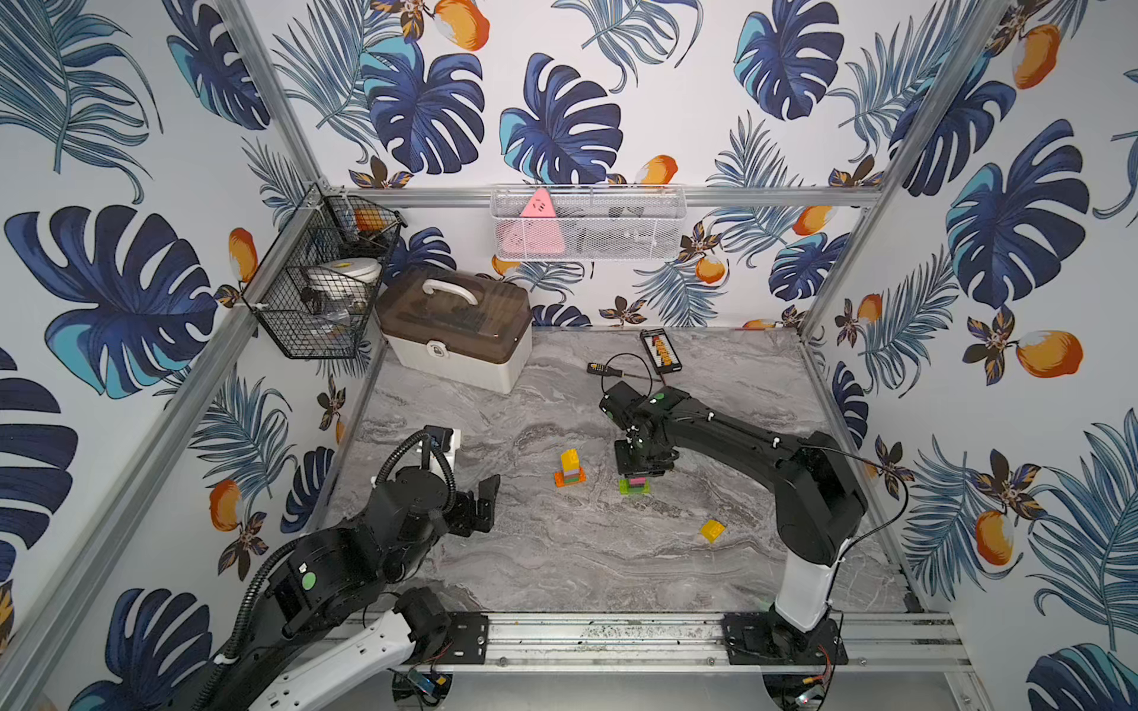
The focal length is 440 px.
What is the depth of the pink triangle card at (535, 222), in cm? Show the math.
Physical span ≈ 12.6 cm
Edge pixels: (535, 190), (535, 253)
Span in pixels = 253 - 190 = 63 px
Depth = focal length · physical span / span in pixels = 440 · 12.6 / 63 = 88.0 cm
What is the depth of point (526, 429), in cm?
103.1
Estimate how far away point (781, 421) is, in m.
1.05
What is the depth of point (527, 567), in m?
0.84
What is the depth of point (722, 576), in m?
0.83
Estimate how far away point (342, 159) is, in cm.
89.7
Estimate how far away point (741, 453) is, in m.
0.55
